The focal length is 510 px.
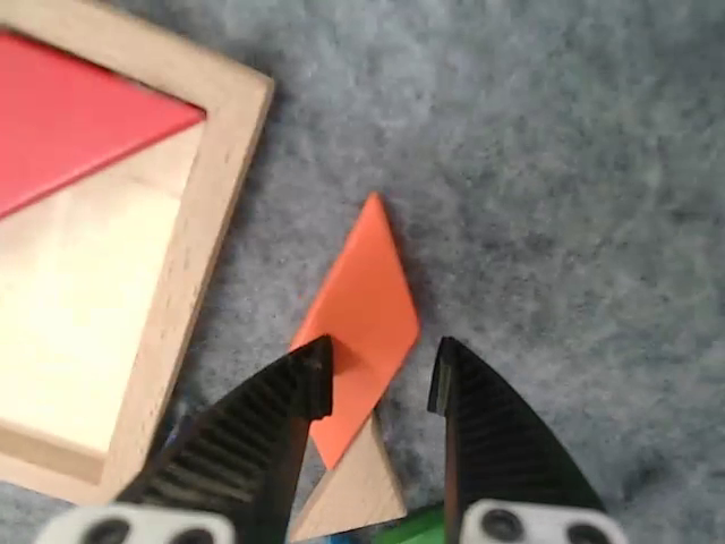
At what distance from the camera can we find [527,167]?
10.8 centimetres

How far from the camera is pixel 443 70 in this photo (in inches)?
3.97

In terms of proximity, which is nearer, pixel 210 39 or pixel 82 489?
pixel 210 39

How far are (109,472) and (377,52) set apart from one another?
0.394 feet

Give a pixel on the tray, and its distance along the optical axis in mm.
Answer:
(221, 193), 102 mm

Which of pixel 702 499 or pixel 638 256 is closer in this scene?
pixel 638 256

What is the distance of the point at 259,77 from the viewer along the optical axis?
0.313ft

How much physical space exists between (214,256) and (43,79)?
0.044 metres

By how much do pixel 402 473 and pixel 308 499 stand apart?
0.093 ft

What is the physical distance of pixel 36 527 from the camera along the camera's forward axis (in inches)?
6.09

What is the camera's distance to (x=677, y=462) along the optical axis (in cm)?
13.6

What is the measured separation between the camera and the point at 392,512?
0.462ft

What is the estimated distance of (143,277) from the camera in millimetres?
117

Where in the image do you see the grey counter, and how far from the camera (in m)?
(544,170), 0.108 m

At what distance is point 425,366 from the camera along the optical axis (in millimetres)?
128

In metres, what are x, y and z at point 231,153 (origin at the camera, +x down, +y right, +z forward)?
(-0.022, -0.024, 0.099)

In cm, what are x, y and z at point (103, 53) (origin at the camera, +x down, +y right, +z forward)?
(-3.8, -4.6, 9.3)

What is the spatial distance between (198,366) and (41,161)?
59 millimetres

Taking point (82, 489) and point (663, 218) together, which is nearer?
point (663, 218)
